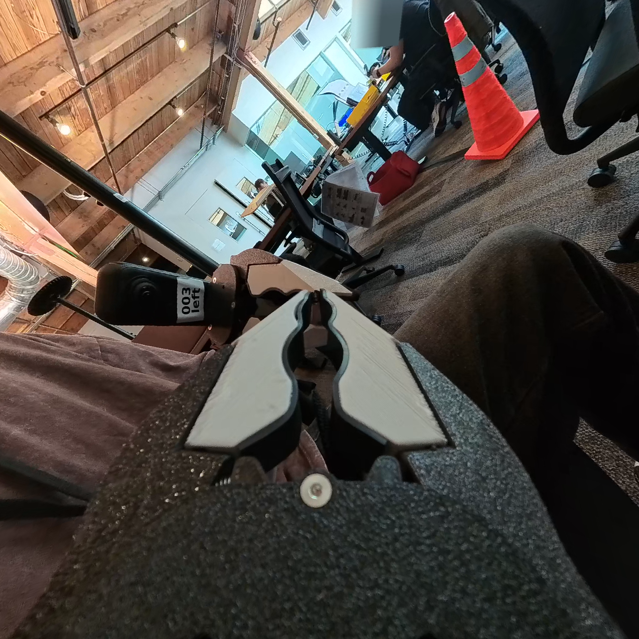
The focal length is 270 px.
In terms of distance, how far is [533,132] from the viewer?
1.446 metres

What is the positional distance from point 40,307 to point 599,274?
127.91 inches

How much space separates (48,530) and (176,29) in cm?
609.6

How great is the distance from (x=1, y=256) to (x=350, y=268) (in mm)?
3479

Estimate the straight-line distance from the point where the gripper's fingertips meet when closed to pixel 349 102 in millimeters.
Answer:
3519

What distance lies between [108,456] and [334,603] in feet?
0.980

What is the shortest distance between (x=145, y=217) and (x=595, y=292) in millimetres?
943

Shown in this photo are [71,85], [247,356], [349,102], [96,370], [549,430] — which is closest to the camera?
[247,356]

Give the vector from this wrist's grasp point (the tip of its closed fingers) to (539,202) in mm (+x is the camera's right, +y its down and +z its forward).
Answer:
(926, -478, 976)

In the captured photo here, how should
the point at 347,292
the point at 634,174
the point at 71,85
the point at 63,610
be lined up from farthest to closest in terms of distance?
1. the point at 71,85
2. the point at 634,174
3. the point at 347,292
4. the point at 63,610

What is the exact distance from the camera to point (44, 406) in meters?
0.251

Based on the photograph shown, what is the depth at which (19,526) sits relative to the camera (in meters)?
0.188

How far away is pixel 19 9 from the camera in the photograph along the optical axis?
2.282 metres

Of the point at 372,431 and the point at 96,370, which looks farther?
the point at 96,370

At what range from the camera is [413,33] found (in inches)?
85.65

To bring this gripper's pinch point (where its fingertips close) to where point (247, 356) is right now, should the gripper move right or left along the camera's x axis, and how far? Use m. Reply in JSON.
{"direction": "left", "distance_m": 0.023}

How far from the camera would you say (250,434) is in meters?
0.066

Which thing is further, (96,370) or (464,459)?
(96,370)

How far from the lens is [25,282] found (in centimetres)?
320.9

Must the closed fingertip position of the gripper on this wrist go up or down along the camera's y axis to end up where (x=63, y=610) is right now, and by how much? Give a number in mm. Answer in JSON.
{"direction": "down", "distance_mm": 59}

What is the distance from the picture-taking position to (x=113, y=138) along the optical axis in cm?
383.1

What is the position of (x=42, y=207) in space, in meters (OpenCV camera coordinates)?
(-3.231, -1.304, 3.130)

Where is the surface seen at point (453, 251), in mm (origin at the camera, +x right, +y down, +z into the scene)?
(707, -360, 1412)

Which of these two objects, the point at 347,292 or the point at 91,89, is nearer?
the point at 347,292

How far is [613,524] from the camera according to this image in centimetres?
23.7

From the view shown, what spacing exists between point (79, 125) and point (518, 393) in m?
5.346

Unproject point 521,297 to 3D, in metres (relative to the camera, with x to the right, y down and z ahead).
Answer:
(0.220, -0.024, 0.292)
